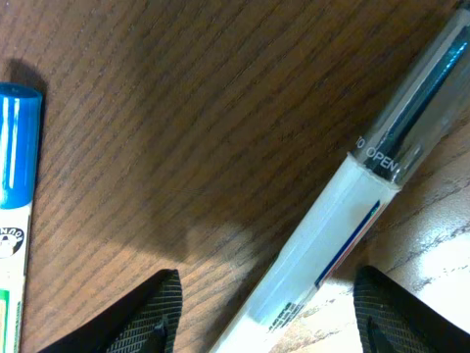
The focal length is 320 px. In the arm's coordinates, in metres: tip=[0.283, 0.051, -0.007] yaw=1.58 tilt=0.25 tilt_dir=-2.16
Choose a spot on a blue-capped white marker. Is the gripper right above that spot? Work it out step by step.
Blue-capped white marker: pixel (10, 101)
Spot straight below the gripper: (264, 291)
Error right in the image: about -0.073 m
Error up in the image: about 0.055 m
Image right, in the arm's axes = (cos(yaw), sin(yaw)) = (cos(1.58), sin(1.58)) = (-0.009, 1.000)
Image up, in the arm's axes = (-sin(yaw), cos(yaw)) = (-1.000, -0.009)
Move = error right * image right + error up * image up = -0.073 * (-0.009, 1.000) + 0.055 * (-1.000, -0.009) = (-0.054, -0.073) m
Goal = tip + move = (0.283, 0.051) + (-0.054, -0.073) = (0.229, -0.022) m
Distance to move = sqrt((-0.054)^2 + (-0.073)^2) = 0.091 m
Lined up (within 0.02 m)? 0.091 >= 0.02, so no
